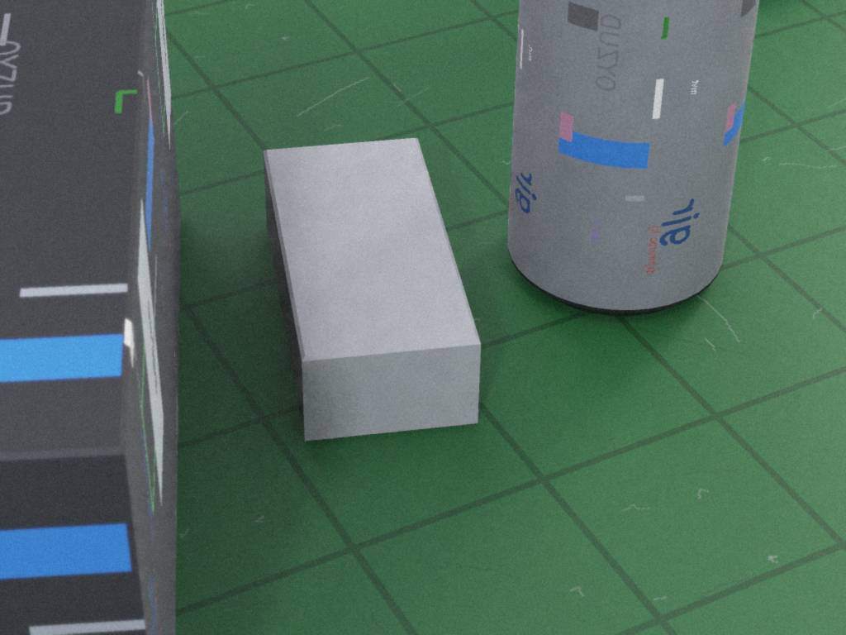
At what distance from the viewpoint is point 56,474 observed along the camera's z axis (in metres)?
0.261

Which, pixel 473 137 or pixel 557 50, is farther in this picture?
pixel 473 137

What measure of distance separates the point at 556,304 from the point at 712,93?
0.225ft

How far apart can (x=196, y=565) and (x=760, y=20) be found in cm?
27.2

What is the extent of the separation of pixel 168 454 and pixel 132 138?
7.1 centimetres

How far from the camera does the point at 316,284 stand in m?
0.408

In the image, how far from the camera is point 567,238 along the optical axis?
42.5cm

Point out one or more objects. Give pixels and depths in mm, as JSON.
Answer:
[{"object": "box", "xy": [369, 291], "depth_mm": 406}]

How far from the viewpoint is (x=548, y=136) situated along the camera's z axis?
1.358 feet

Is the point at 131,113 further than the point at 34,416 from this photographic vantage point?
Yes

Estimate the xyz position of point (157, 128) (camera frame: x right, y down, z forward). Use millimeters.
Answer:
(-55, -39, 381)

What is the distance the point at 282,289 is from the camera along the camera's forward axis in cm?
42.6

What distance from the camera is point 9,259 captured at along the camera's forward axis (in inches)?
11.59

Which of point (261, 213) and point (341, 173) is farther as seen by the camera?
point (261, 213)

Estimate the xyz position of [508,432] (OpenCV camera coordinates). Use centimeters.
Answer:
(1.9, 2.5, 40.6)

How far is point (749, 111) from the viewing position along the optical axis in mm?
513

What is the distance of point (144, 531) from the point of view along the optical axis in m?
0.289
